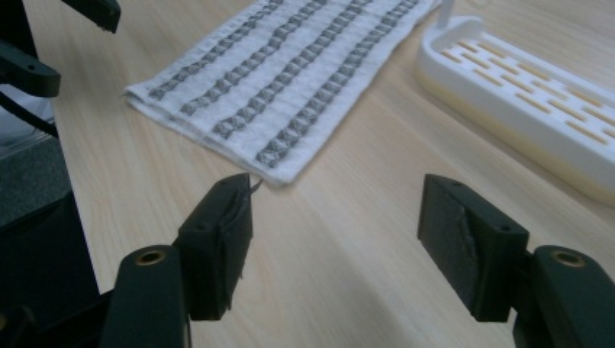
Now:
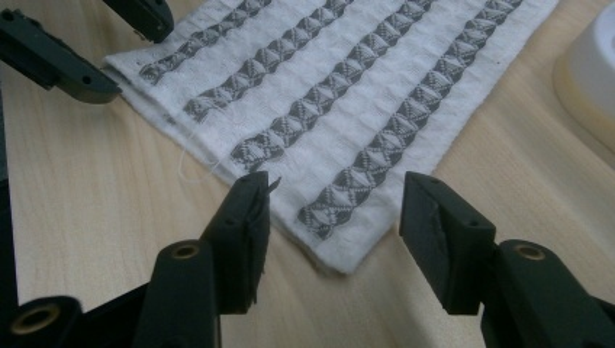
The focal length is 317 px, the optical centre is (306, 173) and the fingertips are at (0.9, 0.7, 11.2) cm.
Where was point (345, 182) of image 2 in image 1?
[283, 137]
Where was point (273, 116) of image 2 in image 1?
[237, 108]
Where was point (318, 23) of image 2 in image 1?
[263, 55]
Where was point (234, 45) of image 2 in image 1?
[209, 72]
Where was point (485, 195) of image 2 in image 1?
[374, 138]
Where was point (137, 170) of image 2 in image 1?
[151, 150]
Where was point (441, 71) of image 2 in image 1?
[342, 72]
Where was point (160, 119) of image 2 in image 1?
[165, 119]
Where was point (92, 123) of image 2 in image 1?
[119, 128]
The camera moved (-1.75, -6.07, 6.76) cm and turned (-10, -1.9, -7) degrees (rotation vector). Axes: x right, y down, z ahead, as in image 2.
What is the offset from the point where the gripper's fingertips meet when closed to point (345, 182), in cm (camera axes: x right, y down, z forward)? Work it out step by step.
Same point in image 1: (283, 137)
Lens distortion: small
With the camera's turn undone = (283, 137) rotated by (10, 1.9, 7) degrees = (301, 77)
Disparity in y = 77 - 182 = -105 px
Pixels from centre = 77 - 173 = -96 px
Depth = (focal length · move down - pixels from centre · move ahead) / disparity = (317 · (-6.07) - (-96) · 6.76) / (-105) = (-1924.19 - (-648.96)) / (-105) = -1275.23 / (-105) = 12.1 cm
Right of the camera = (x - centre x) · depth / focal length = (345 - 306) · 12.1 / 317 = 1.5 cm
Down from the camera = (y - centre y) · depth / focal length = (182 - 173) · 12.1 / 317 = 0.3 cm
From the fingertips = (right, down, depth) - fingertips = (1.5, 0.3, 12.1) - (0.9, 0.7, 11.2) = (0.6, -0.4, 0.9) cm
Would closing now pinch that exact spot? maybe
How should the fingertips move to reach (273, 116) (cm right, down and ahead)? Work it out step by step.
Same point in image 1: (237, 108)
Lens distortion: small
With the camera's turn undone = (237, 108) rotated by (10, 1.9, 7) degrees = (257, 40)
Disparity in y = 40 - 116 = -76 px
Pixels from centre = 40 - 173 = -133 px
Depth = (focal length · move down - pixels from centre · move ahead) / disparity = (317 · (-6.07) - (-133) · 6.76) / (-76) = (-1924.19 - (-899.08)) / (-76) = -1025.11 / (-76) = 13.5 cm
Right of the camera = (x - centre x) · depth / focal length = (273 - 306) · 13.5 / 317 = -1.4 cm
Down from the camera = (y - centre y) · depth / focal length = (116 - 173) · 13.5 / 317 = -2.4 cm
From the fingertips = (right, down, depth) - fingertips = (-1.4, -2.4, 13.5) - (0.9, 0.7, 11.2) = (-2.3, -3.1, 2.3) cm
Would closing now pinch that exact spot? no
